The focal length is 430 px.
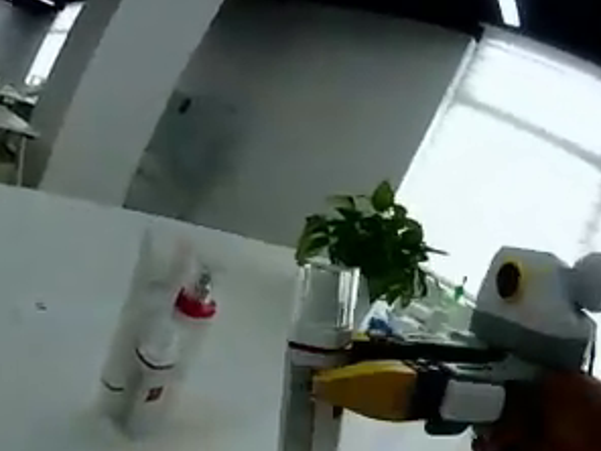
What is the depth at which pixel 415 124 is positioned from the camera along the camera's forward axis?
2.699 meters

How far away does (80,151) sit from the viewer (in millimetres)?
2485

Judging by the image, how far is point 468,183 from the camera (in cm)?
249.5

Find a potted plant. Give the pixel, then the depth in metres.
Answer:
[376, 240], 1.104 metres

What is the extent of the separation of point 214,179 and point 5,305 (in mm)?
2984

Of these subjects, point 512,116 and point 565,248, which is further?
point 512,116

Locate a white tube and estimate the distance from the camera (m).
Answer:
[151, 313], 0.339 m

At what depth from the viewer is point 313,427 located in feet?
0.636

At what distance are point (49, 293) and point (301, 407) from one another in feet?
1.496

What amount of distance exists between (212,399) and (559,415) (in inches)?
14.85

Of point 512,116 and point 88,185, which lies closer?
point 512,116

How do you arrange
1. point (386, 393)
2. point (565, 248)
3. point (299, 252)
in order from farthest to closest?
point (565, 248) > point (299, 252) > point (386, 393)

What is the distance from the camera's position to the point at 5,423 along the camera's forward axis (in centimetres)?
25.9

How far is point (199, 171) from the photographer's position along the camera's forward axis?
3.377 m

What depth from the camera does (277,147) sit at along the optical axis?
123.75 inches

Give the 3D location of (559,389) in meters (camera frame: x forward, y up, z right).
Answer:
(0.205, -0.088, 0.154)

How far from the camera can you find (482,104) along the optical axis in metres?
2.535

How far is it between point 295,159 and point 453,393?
2.917 meters

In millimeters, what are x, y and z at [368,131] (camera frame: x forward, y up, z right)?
(2839, 646, 458)
